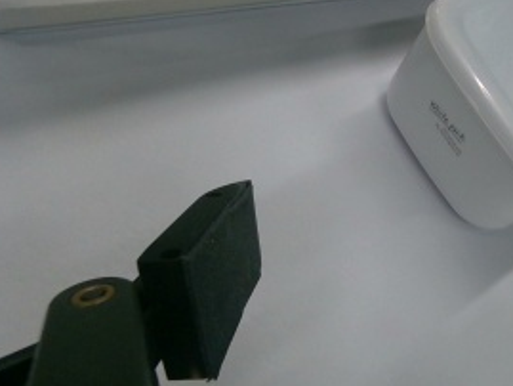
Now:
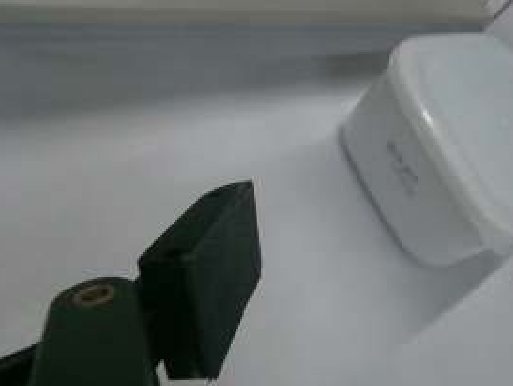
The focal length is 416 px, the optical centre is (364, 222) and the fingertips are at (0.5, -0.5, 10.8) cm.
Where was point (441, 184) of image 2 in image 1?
[490, 140]
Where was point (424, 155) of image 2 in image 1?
[470, 111]
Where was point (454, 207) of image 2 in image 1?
[506, 163]
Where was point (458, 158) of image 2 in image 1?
[506, 110]
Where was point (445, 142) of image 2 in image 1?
[492, 96]
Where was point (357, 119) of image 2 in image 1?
[398, 84]
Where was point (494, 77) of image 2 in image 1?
out of view
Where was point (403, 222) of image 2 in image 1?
[452, 186]
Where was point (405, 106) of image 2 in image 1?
[446, 62]
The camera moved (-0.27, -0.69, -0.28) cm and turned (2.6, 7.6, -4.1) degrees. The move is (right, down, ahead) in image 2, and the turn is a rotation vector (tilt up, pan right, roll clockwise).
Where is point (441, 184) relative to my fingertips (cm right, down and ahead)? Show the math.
In image 1: (490, 140)
Lens distortion: small
With the camera's turn undone = (490, 140) rotated by (-2.6, -7.6, 4.1) degrees = (436, 169)
Shift in y = 169 - 184 = -15 px
Pixels from centre = 169 - 222 = -53 px
Depth = (focal length * move down - pixels from centre * move ahead) / shift = (416 * (-0.69) - (-53) * (-0.28)) / (-15) = (-287.04 - 14.84) / (-15) = -301.88 / (-15) = 20.1 cm
Right of the camera = (x - centre x) * depth / focal length = (441 - 364) * 20.1 / 416 = 3.7 cm
Down from the camera = (y - centre y) * depth / focal length = (184 - 222) * 20.1 / 416 = -1.8 cm
Offset = (right, down, depth) - fingertips = (3.7, -1.8, 20.1) - (0.5, -0.5, 10.8) = (3.2, -1.3, 9.3) cm
Would closing now pinch that exact spot? no
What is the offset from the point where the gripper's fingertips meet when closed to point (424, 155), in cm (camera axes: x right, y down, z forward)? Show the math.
In image 1: (470, 111)
Lens distortion: small
With the camera's turn undone = (470, 111) rotated by (-2.6, -7.6, 4.1) degrees = (419, 139)
Shift in y = 139 - 155 = -16 px
Pixels from centre = 139 - 222 = -83 px
Depth = (focal length * move down - pixels from centre * move ahead) / shift = (416 * (-0.69) - (-83) * (-0.28)) / (-16) = (-287.04 - 23.24) / (-16) = -310.28 / (-16) = 19.4 cm
Right of the camera = (x - centre x) * depth / focal length = (424 - 364) * 19.4 / 416 = 2.8 cm
Down from the camera = (y - centre y) * depth / focal length = (155 - 222) * 19.4 / 416 = -3.1 cm
Offset = (right, down, depth) - fingertips = (2.8, -3.1, 19.4) - (0.5, -0.5, 10.8) = (2.3, -2.6, 8.6) cm
Would closing now pinch that exact spot? no
